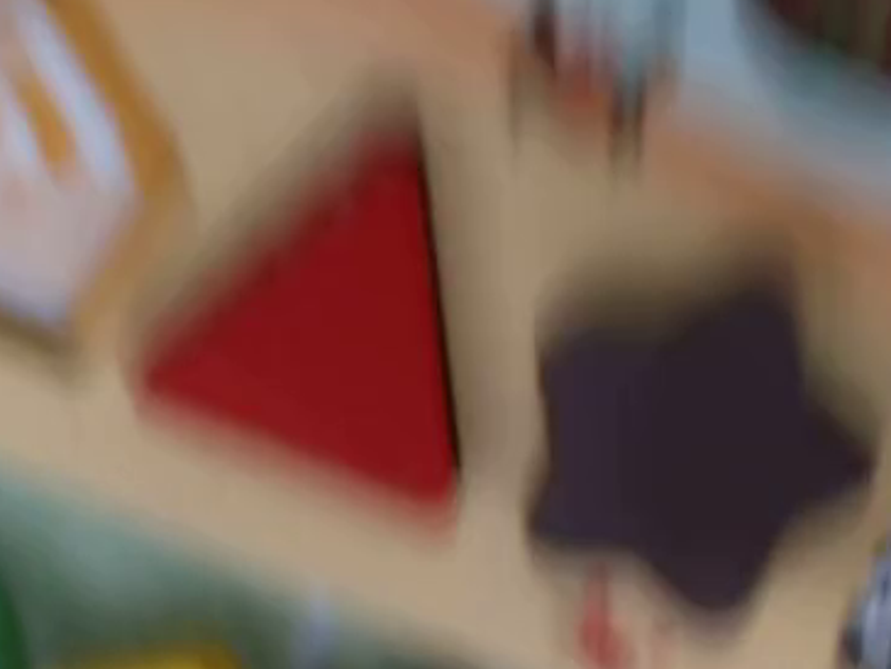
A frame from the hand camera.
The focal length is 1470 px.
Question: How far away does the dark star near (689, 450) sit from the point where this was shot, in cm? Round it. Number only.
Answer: 16

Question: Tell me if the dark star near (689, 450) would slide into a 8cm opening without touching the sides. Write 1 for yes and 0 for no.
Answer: 1

